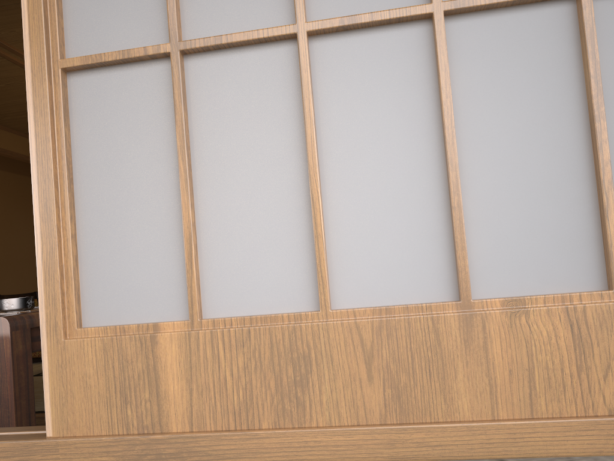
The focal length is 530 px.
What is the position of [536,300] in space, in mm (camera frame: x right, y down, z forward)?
(210, 54, 486)

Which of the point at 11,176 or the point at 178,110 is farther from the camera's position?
the point at 11,176

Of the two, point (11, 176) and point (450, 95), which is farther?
point (11, 176)

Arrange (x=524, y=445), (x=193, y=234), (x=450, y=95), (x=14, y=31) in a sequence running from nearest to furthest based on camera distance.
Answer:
1. (x=524, y=445)
2. (x=450, y=95)
3. (x=193, y=234)
4. (x=14, y=31)

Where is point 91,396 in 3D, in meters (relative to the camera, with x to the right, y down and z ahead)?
(-0.22, 0.16, 0.54)

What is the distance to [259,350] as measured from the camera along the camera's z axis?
51 centimetres

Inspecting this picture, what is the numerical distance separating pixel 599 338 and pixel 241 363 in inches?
12.9

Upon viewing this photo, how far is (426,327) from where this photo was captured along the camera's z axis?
49cm

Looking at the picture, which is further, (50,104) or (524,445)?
(50,104)

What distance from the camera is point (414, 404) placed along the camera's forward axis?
1.61 feet

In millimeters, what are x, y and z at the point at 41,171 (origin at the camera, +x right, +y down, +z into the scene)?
(-278, -73, 556)

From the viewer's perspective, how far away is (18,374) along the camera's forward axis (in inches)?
49.5

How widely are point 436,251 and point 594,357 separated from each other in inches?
128

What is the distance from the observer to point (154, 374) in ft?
1.74

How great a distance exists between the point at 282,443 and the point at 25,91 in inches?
224

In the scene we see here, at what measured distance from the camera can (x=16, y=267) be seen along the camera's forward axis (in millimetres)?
7445

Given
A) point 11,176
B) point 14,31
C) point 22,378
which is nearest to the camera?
point 22,378

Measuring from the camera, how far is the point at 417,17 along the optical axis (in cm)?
52

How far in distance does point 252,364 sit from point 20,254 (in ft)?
26.6

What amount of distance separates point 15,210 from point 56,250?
800 centimetres

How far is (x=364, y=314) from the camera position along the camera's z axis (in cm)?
51

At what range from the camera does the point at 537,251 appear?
3553mm

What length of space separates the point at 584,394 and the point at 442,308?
0.14 meters
